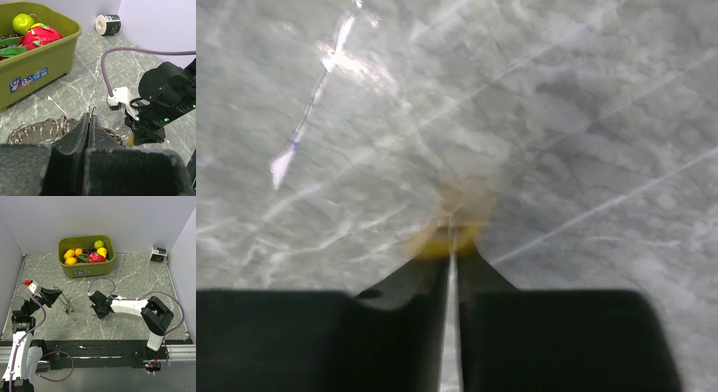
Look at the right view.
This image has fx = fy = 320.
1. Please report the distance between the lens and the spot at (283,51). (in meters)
Its depth is about 0.123 m.
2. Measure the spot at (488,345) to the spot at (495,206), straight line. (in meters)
approx 0.122 m
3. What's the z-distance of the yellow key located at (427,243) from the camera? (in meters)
About 0.120 m.
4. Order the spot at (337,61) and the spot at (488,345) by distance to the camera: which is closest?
The spot at (488,345) sits closer.
